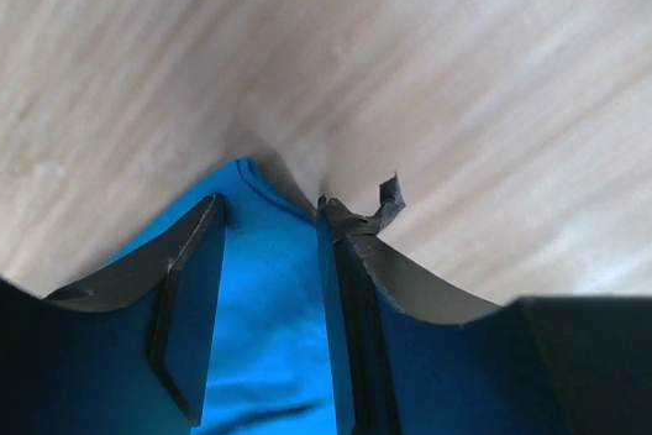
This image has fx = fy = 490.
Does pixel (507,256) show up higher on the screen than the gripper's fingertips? no
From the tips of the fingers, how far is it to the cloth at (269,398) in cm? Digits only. 9.8
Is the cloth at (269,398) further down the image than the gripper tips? yes
